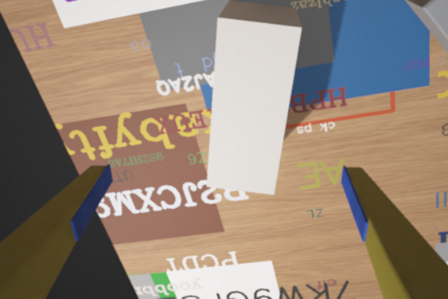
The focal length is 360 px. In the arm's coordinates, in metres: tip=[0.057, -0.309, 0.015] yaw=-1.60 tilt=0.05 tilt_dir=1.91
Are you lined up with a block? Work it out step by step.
Block: at (251, 94)
Going straight down, the gripper lands at: (240, 103)
Offset right in the image ≈ 0.007 m
Offset up in the image ≈ 0.005 m
Image right, in the arm's axes = (cos(yaw), sin(yaw)) = (cos(-1.60), sin(-1.60)) = (-0.029, -1.000)
Image up, in the arm's axes = (-sin(yaw), cos(yaw)) = (1.000, -0.029)
Move = offset right · image right + offset up · image up = 0.007 · (-0.029, -1.000) + 0.005 · (1.000, -0.029) = (0.005, -0.007) m
New position = tip + move = (0.057, -0.309) + (0.005, -0.007) = (0.062, -0.316) m
Length of the move = √(0.005² + (-0.007)²) = 0.009 m
Lined up (within 0.02 m)? 0.009 < 0.02, so yes
